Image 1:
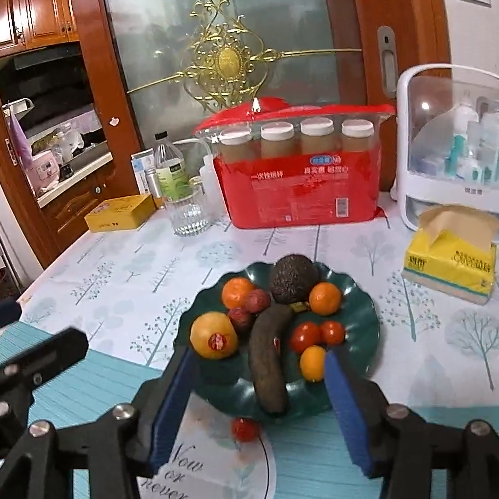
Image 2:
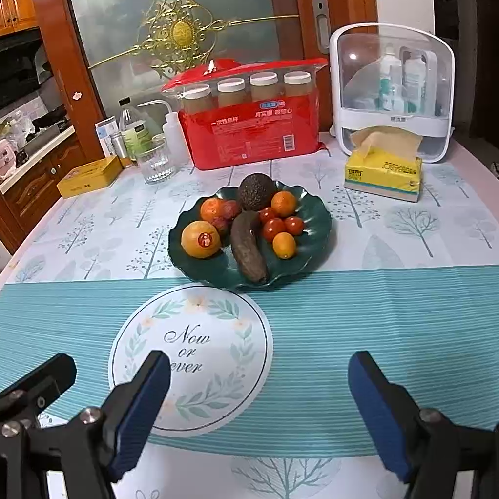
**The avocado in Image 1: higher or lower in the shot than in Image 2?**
lower

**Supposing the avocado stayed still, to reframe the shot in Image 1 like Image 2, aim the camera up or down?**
down

